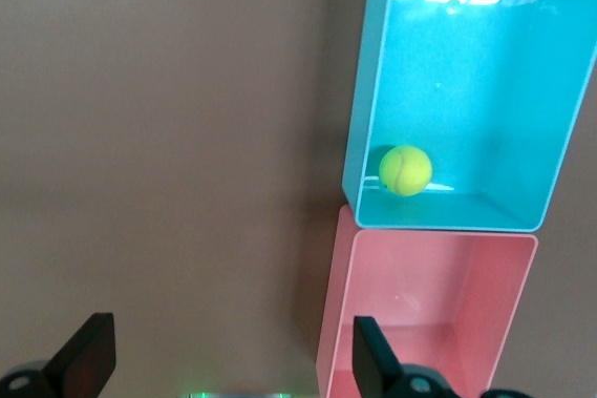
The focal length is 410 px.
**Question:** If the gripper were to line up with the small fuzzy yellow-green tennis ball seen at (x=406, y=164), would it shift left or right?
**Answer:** Right, judging by the image.

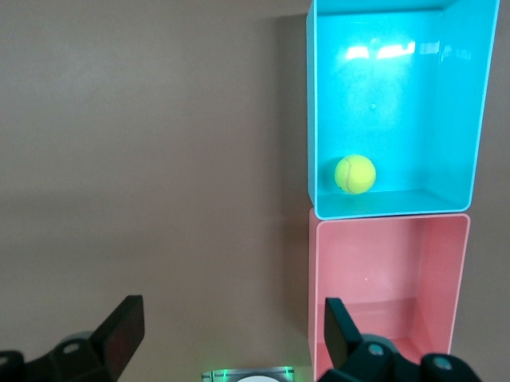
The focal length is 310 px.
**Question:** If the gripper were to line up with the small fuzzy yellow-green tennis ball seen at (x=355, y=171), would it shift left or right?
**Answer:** Right, judging by the image.

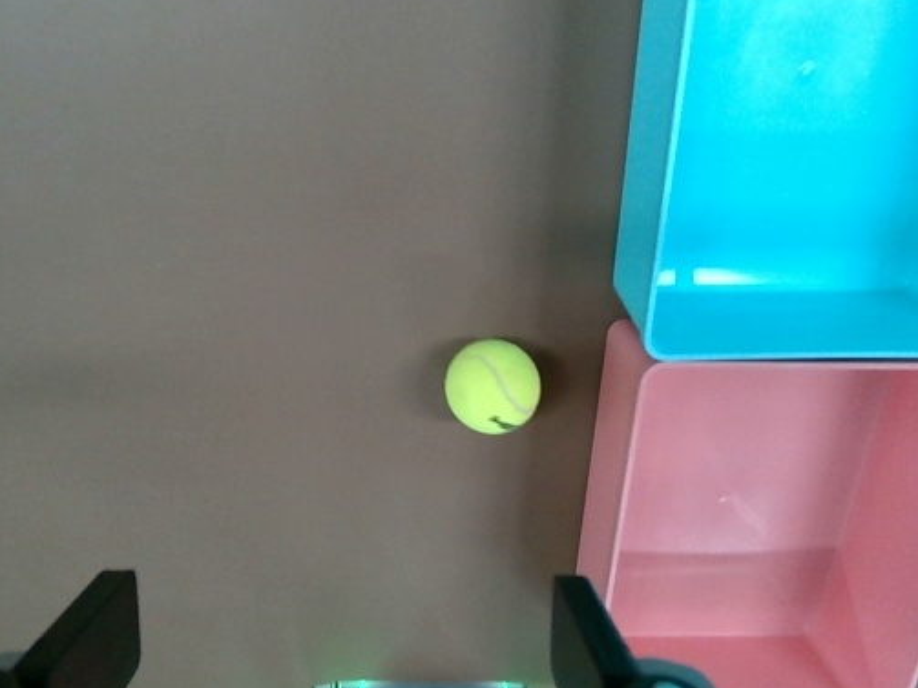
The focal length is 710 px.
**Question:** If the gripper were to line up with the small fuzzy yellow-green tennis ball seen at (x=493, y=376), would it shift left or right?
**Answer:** Right, judging by the image.

